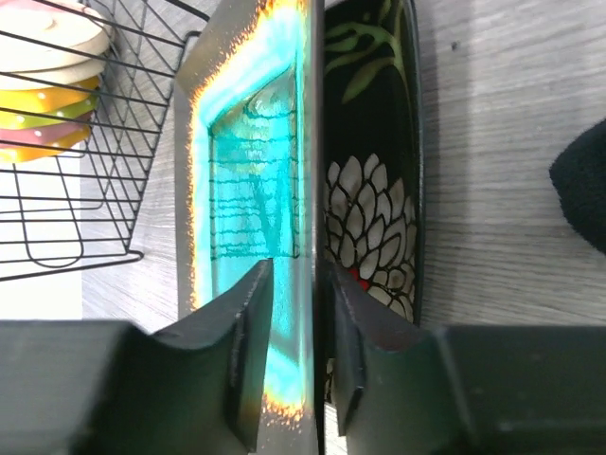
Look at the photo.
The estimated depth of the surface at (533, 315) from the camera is fourteen centimetres.
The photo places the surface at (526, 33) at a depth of fourteen centimetres.
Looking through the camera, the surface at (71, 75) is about forty-four centimetres away.
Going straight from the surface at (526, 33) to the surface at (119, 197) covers forty-nine centimetres.
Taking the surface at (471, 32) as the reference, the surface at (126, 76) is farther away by thirty-one centimetres.
